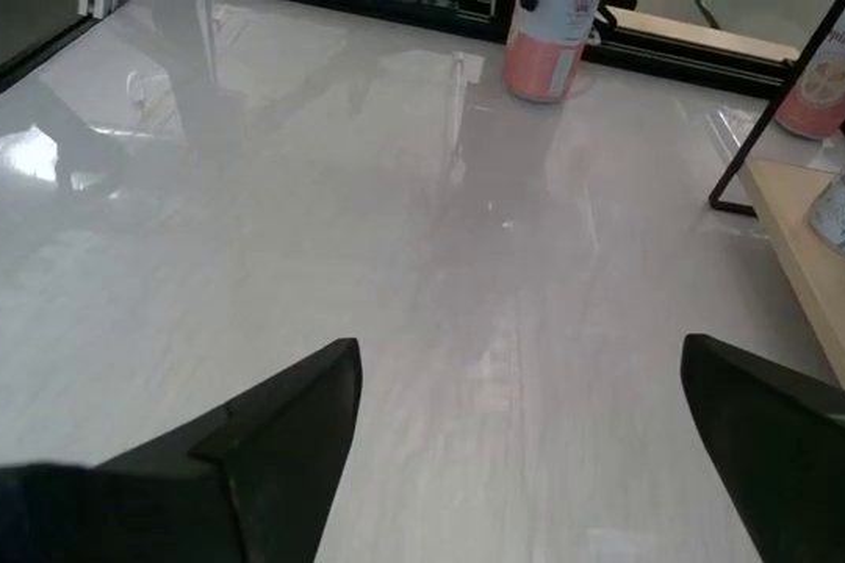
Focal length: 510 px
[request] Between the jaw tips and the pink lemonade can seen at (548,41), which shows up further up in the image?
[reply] The pink lemonade can seen at (548,41).
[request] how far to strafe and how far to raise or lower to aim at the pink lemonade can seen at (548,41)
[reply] 49 millimeters right, 95 millimeters up.
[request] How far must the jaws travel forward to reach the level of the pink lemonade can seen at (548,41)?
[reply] ~363 millimeters.
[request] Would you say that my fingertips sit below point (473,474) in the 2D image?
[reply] No.
